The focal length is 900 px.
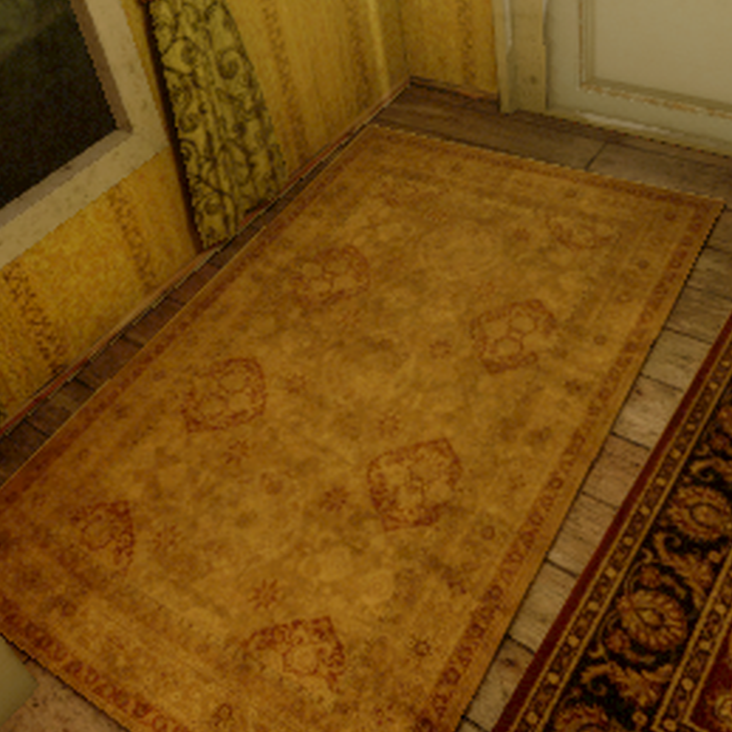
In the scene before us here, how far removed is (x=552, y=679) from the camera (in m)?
2.40

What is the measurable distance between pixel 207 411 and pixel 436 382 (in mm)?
788

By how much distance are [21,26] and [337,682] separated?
2.16 meters

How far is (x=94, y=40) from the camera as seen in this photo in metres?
2.91

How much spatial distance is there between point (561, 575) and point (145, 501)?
4.19ft

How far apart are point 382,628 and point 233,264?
66.2 inches

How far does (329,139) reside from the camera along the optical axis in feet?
13.4

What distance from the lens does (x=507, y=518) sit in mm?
2709

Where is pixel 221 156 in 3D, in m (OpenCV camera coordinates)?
(-0.56, -0.82, 3.39)

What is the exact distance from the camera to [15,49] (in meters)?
2.76

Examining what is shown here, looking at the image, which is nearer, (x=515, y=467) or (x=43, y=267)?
(x=515, y=467)

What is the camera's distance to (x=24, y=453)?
3.17 metres

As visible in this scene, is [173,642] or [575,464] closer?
[173,642]

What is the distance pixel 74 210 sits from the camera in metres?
3.05

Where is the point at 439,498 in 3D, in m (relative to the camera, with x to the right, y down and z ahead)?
(0.21, 0.37, 2.79)

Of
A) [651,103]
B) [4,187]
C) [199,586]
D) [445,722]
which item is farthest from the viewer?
[651,103]

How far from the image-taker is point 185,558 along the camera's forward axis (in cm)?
278

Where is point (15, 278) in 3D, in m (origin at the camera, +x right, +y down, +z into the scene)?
(-1.18, -0.31, 3.01)

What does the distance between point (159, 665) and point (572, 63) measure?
288 cm

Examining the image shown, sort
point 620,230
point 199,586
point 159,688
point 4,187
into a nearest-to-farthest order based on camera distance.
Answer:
point 159,688, point 199,586, point 4,187, point 620,230

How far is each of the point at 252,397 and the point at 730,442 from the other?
5.00 feet

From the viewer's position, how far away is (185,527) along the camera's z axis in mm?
2852

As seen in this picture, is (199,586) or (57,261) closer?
(199,586)
